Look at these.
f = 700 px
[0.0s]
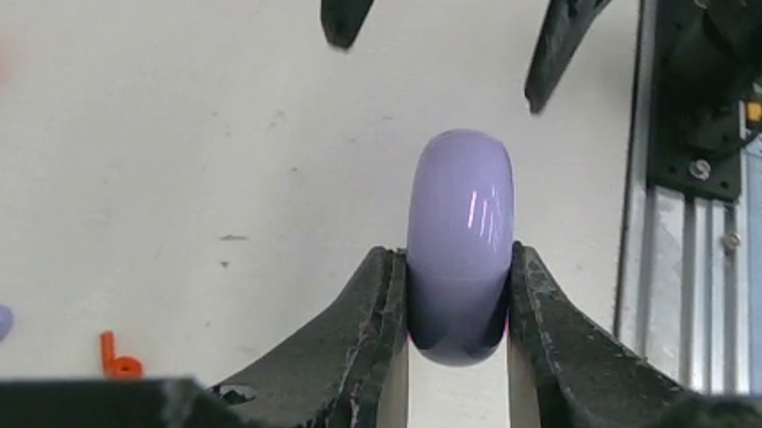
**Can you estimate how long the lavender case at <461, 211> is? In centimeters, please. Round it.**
about 5 centimetres

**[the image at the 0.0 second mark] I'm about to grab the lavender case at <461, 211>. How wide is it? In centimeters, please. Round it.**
about 2 centimetres

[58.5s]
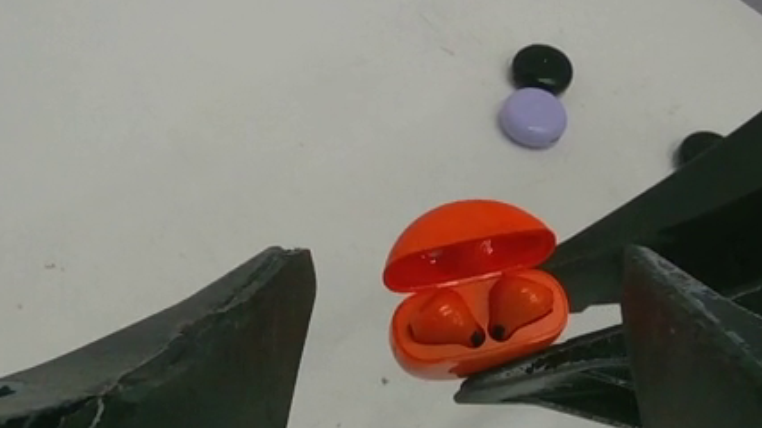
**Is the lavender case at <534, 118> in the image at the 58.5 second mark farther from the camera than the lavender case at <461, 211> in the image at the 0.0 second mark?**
yes

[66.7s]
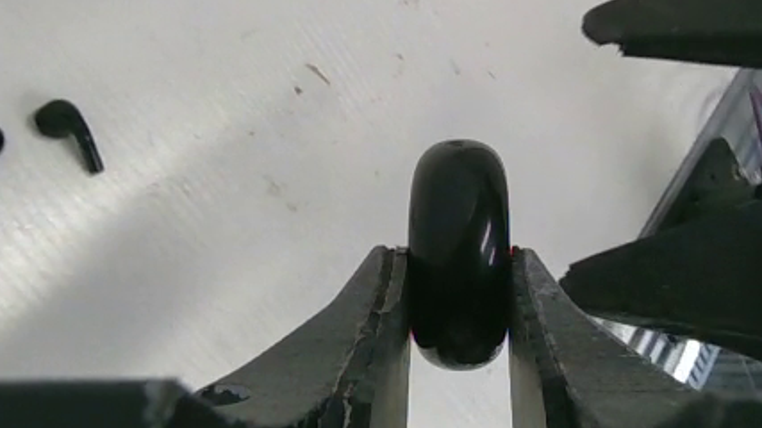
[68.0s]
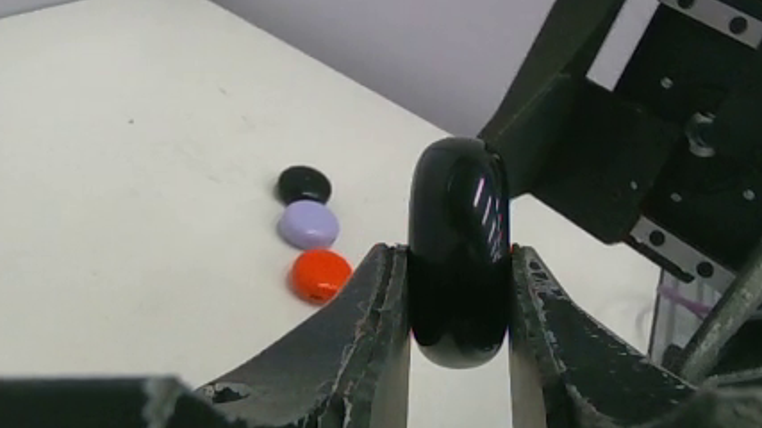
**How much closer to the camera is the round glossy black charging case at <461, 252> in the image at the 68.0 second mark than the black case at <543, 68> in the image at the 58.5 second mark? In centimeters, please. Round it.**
42 centimetres

